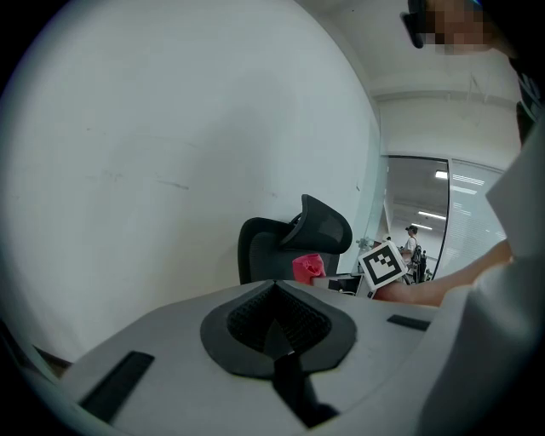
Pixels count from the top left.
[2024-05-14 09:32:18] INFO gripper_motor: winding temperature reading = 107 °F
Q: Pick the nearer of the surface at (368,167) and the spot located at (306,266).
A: spot located at (306,266)
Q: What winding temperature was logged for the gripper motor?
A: The logged winding temperature was 107 °F.
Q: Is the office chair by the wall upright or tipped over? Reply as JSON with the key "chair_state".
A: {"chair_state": "upright"}
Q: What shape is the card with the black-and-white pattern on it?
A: Square
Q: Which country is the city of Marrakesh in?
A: Morocco
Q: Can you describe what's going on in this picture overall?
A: This is a wide, fisheye-style view of a pale room with a black office chair against a white wall and a light-coloured surface in front. On the right, someone's arm reaches in near a black-and-white patterned marker and something pinkish-red. Beyond them, glass panels look through to another area with a person in it.
